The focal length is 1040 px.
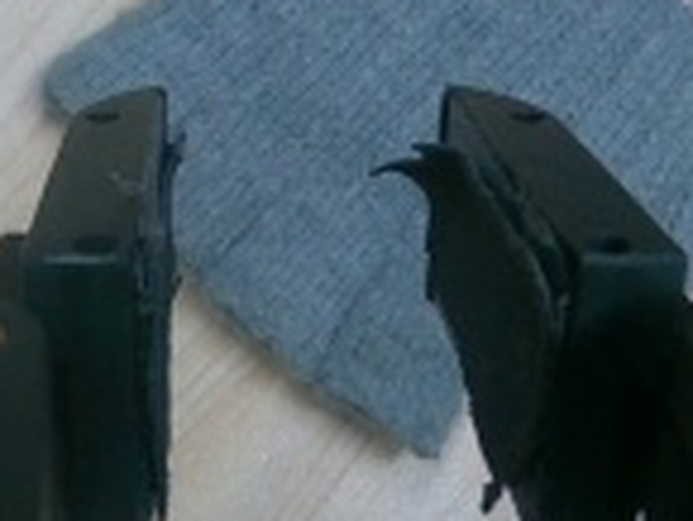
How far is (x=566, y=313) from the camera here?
0.269ft

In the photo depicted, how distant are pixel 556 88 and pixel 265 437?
0.088 meters

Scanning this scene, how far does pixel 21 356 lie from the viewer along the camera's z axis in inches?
2.81

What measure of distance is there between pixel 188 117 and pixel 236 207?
0.72 inches

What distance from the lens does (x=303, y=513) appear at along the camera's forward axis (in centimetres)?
17.6

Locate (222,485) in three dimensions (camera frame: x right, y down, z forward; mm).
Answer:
(-21, 37, 173)

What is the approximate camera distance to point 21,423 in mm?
65

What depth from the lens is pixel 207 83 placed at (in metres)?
0.181

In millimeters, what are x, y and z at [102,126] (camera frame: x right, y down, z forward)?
(-24, -13, 99)

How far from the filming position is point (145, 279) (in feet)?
0.269

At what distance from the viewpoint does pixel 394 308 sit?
181 millimetres

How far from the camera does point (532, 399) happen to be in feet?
0.284

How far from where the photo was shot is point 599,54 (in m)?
0.209

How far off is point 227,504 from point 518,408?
9.4 centimetres

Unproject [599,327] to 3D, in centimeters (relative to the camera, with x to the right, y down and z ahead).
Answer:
(1.9, 0.5, 8.2)

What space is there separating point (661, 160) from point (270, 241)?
82 mm

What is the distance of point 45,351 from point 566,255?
0.040 m

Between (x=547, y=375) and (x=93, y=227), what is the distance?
38 millimetres
